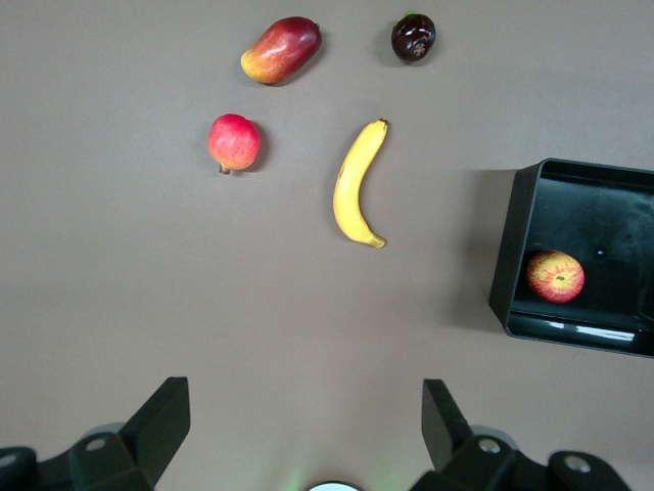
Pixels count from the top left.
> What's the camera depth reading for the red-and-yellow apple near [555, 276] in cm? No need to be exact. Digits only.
55
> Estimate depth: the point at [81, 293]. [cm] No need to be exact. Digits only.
69
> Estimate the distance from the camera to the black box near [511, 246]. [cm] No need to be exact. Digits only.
56
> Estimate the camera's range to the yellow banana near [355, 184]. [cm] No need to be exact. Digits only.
59
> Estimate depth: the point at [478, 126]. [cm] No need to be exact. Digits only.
59
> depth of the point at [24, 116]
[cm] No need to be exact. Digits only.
65
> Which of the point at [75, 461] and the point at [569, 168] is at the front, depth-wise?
point at [75, 461]
